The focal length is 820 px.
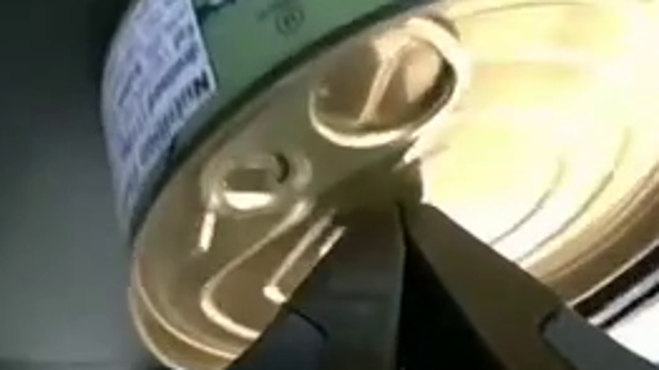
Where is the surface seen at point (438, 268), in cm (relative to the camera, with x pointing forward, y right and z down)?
(8.4, 1.1, 0.8)

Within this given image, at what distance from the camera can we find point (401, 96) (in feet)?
0.305

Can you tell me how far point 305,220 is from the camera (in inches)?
4.09

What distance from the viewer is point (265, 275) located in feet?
0.360

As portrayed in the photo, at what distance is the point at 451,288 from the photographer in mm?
79

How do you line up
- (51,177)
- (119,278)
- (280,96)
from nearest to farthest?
(280,96) < (51,177) < (119,278)

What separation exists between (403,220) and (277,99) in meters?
0.025

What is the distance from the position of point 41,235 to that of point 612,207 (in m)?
0.095

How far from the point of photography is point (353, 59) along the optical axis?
8.6 centimetres

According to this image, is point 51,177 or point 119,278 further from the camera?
point 119,278

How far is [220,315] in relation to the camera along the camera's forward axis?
112mm

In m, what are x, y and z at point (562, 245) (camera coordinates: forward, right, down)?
(0.132, 0.037, 0.009)

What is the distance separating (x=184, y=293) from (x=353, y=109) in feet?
0.108

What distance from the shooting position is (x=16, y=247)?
0.143 metres

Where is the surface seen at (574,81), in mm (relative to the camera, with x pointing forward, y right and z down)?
(101, 30, -13)

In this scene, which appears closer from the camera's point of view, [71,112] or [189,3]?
[189,3]

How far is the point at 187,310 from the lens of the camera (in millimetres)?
108

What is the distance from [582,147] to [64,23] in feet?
0.237

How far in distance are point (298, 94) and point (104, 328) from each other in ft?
0.345

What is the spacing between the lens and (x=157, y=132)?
0.091 meters

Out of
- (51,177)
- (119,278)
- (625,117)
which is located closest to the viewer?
(625,117)

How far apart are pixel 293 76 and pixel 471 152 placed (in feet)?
0.114

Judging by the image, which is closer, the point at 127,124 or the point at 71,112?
the point at 127,124
